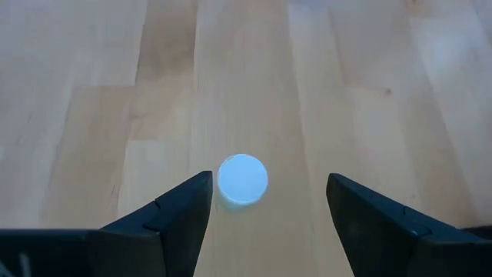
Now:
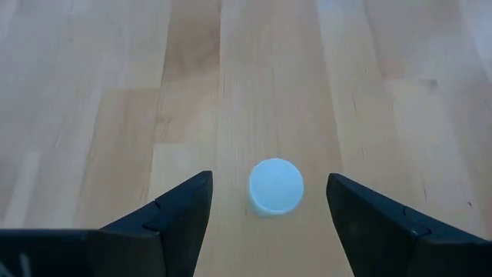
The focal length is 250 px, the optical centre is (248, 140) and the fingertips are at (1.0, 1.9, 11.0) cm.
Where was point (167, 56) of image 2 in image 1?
[142, 55]
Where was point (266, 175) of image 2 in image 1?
[234, 170]
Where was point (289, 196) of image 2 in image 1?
[254, 189]
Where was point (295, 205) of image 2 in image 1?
[259, 197]
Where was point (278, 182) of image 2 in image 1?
[245, 175]
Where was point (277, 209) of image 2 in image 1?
[243, 201]
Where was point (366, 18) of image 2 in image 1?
[331, 29]
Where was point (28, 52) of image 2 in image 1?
out of view
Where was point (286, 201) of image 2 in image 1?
[251, 193]
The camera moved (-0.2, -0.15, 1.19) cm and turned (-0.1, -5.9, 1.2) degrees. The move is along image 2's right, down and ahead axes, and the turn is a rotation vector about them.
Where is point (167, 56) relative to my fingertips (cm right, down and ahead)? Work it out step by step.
In image 1: (142, 55)
Lens distortion: small
Corrected for the turn = (142, 55) rotated by (0.1, 5.9, -1.2) degrees = (169, 60)
Disparity in y = 60 - 56 = 4 px, too small to triangulate
Depth by eye ≈ 21.7 cm
Right of the camera = (x - centre x) · depth / focal length = (167 - 248) · 21.7 / 250 = -7.0 cm
Down from the camera = (y - centre y) · depth / focal length = (56 - 140) · 21.7 / 250 = -7.3 cm
Offset = (right, down, depth) - fingertips = (-7.0, -7.3, 21.7) - (1.0, 1.9, 11.0) = (-8.0, -9.2, 10.7) cm
Between the fingers? no
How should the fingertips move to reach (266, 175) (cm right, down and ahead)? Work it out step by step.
In image 1: (234, 170)
Lens distortion: small
Corrected for the turn = (234, 170) rotated by (0.1, 5.9, -1.2) degrees = (260, 170)
Disparity in x = 260 - 266 = -6 px, too small to triangulate
Depth by eye ≈ 11.8 cm
Right of the camera = (x - centre x) · depth / focal length = (266 - 248) · 11.8 / 250 = 0.8 cm
Down from the camera = (y - centre y) · depth / focal length = (175 - 140) · 11.8 / 250 = 1.7 cm
Offset = (right, down, depth) - fingertips = (0.8, 1.7, 11.8) - (1.0, 1.9, 11.0) = (-0.2, -0.2, 0.8) cm
Between the fingers? maybe
